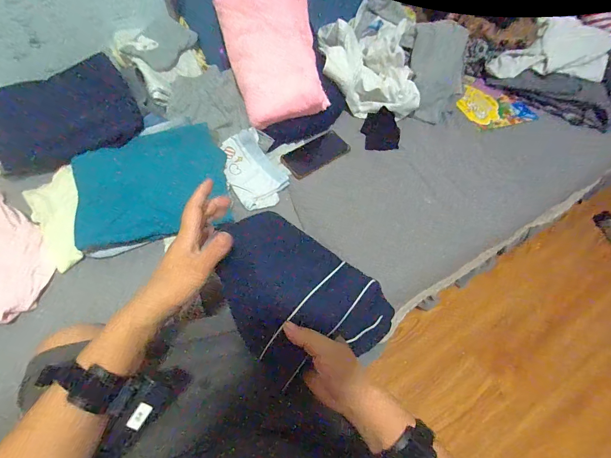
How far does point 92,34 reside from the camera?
0.830 m

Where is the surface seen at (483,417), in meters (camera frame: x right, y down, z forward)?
(0.472, 0.501, 0.853)

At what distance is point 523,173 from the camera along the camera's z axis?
0.775 m

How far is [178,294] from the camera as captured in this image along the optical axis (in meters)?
0.345

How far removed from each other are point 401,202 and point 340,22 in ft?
1.500

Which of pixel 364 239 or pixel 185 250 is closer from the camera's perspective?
pixel 185 250

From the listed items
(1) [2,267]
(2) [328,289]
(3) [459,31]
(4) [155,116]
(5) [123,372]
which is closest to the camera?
(5) [123,372]

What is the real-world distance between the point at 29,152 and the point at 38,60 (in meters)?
0.329

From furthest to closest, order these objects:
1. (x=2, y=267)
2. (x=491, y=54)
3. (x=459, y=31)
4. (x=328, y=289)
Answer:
(x=491, y=54)
(x=459, y=31)
(x=2, y=267)
(x=328, y=289)

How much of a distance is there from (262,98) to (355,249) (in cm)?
37.8

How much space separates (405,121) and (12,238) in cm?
85.0

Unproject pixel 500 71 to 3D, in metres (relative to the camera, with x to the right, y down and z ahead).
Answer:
(0.557, -0.451, 0.920)

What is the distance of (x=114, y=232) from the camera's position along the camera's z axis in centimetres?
56.4

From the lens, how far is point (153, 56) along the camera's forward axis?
2.462ft

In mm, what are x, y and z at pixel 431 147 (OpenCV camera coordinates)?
(309, -199, 788)

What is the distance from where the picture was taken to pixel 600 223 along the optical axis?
1.180 metres

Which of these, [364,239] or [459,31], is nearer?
[364,239]

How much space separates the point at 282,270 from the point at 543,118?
2.926 feet

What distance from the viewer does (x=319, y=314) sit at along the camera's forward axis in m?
0.387

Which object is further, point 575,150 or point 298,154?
point 575,150

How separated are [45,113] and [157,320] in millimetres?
587

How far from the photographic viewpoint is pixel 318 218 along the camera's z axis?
2.203ft

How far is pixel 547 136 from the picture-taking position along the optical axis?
0.845 meters
